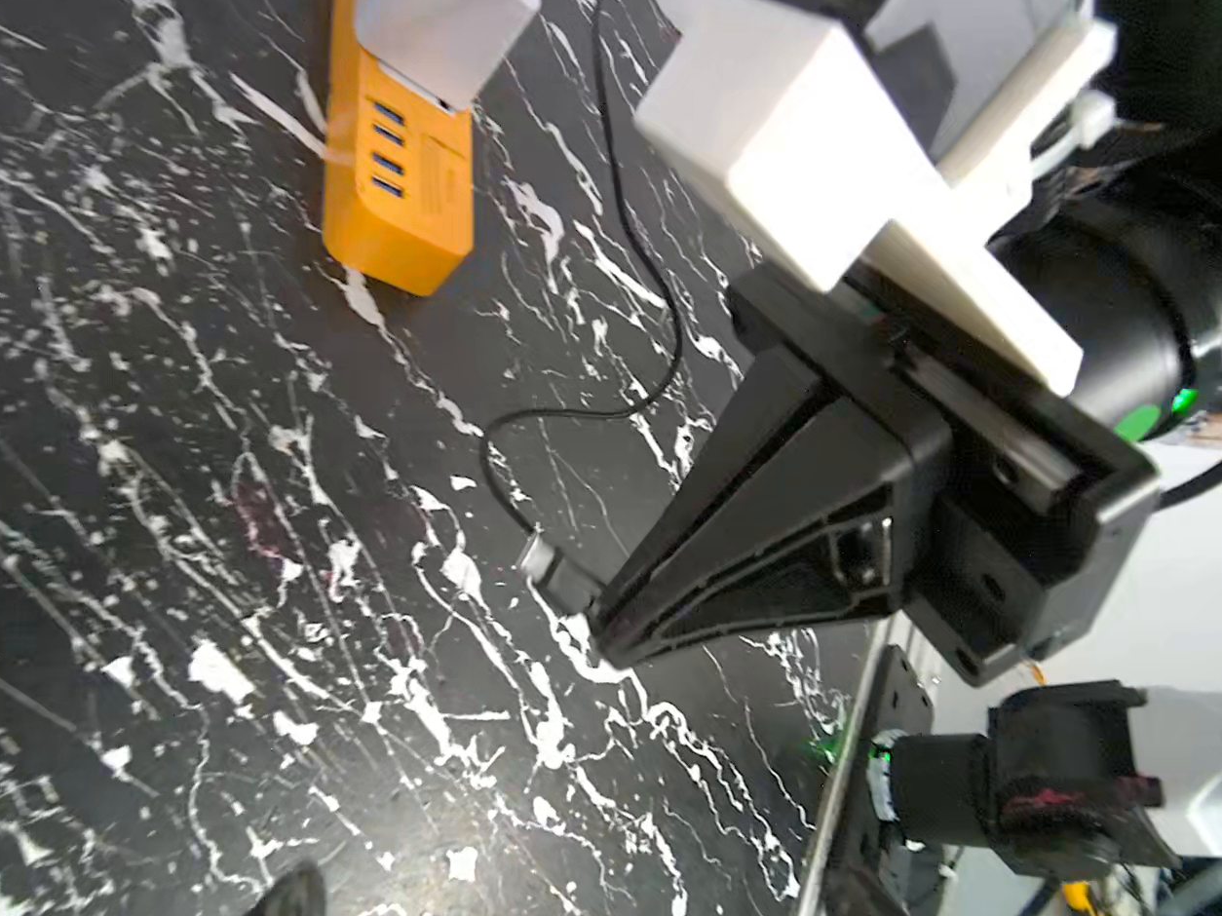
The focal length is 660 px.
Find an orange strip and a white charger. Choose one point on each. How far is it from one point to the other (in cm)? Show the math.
Orange strip: at (397, 197), depth ≈ 24.1 cm
White charger: at (448, 26), depth ≈ 24.0 cm
Difference across the image ≈ 6.1 cm
Depth difference = 24.1 - 24.0 = 0.1 cm
Distance = √(difference across the image² + depth difference²) = √(6.1² + 0.1²) = 6.1 cm
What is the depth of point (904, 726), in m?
0.469
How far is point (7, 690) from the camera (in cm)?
16.3
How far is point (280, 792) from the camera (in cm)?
19.8
